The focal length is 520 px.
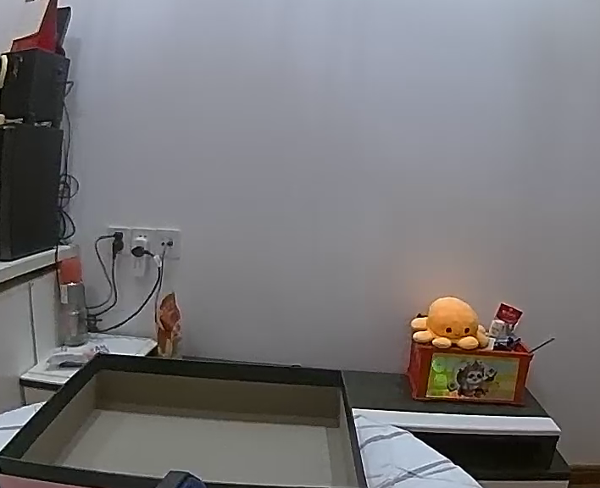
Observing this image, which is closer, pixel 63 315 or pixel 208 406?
pixel 208 406

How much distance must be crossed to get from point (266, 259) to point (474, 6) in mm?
1008

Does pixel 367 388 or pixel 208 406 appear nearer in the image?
pixel 208 406

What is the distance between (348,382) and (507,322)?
0.53 metres

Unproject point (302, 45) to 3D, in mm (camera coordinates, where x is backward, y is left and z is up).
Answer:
(-1508, 15, 600)

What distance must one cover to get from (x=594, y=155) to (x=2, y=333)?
1802mm

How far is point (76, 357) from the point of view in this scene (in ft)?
4.53

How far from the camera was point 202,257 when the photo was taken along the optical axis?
5.217 feet

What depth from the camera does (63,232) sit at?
1.61m

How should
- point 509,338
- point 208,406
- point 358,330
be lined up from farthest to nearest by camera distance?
point 358,330
point 509,338
point 208,406

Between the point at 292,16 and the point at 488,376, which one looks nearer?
the point at 488,376

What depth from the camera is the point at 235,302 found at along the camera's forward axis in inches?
62.77

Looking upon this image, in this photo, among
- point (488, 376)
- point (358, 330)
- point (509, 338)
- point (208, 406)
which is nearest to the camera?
point (208, 406)

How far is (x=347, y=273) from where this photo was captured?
1561mm

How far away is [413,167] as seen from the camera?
151.8 cm

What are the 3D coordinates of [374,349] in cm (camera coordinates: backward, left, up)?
(-157.5, -22.6, -32.4)

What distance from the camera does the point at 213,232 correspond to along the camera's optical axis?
1581 millimetres

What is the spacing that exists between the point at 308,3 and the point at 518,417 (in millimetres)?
1359

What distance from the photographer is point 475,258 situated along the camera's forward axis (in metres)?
1.53

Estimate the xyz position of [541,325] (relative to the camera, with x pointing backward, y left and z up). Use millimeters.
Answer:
(-1527, -768, -251)

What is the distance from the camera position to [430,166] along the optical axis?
59.56 inches

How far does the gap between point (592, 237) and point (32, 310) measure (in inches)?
67.79

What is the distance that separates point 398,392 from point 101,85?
1.33m
